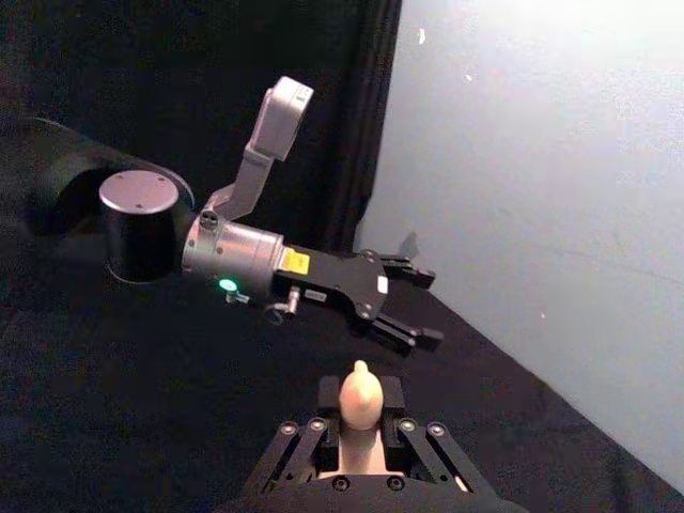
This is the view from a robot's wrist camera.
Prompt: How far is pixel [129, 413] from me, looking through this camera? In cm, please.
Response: 35.1 cm

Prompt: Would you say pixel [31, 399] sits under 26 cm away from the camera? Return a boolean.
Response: False

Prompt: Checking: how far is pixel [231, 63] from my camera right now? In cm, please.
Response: 83.1 cm

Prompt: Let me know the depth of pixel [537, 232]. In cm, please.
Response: 56.2 cm

